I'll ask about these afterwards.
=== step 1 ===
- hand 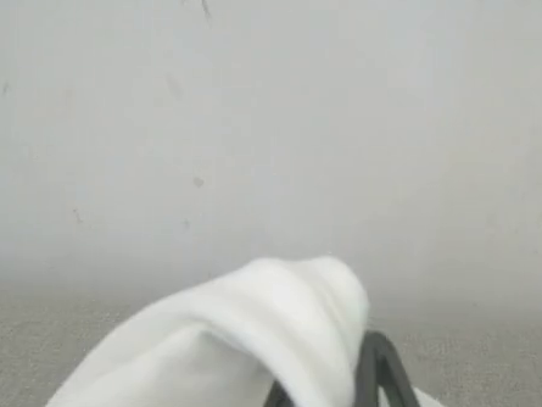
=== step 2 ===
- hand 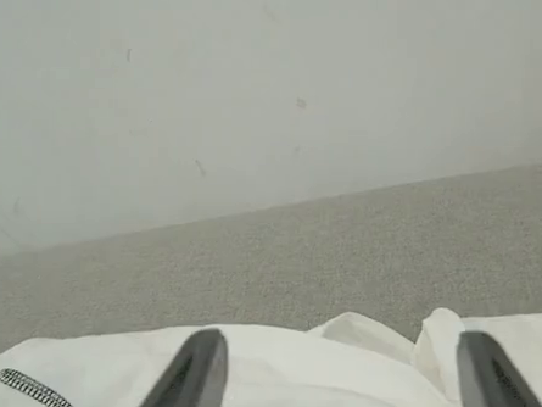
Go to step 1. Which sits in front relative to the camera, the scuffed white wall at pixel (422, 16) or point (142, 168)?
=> I'd say the scuffed white wall at pixel (422, 16).
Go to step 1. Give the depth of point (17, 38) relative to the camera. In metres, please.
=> Depth: 0.510 meters.
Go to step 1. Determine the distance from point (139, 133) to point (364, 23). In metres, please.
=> approx 0.214 meters
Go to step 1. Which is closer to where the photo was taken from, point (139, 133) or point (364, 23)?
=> Point (364, 23) is closest.
